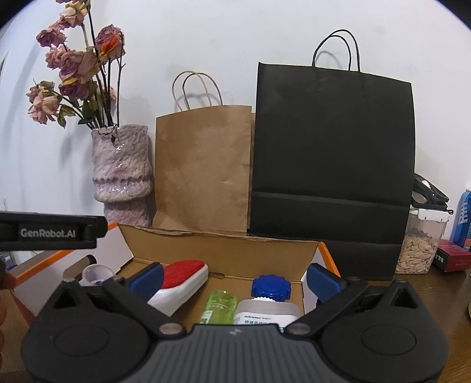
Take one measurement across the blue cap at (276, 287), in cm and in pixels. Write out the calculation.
Physical size ≈ 5.3 cm
Endpoints: (251, 283), (291, 290)
Apparent size = sqrt((291 - 251)^2 + (290 - 283)^2) = 41 px
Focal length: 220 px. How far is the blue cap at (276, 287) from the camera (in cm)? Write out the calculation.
Distance = focal length * physical size / apparent size = 220 * 5.3 / 41 = 28.4 cm
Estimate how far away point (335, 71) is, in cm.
25.1
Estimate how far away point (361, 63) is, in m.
0.310
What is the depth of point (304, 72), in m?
0.264
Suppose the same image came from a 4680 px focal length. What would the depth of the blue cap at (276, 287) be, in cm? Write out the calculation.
Distance = focal length * physical size / apparent size = 4680 * 5.3 / 41 = 605.0 cm
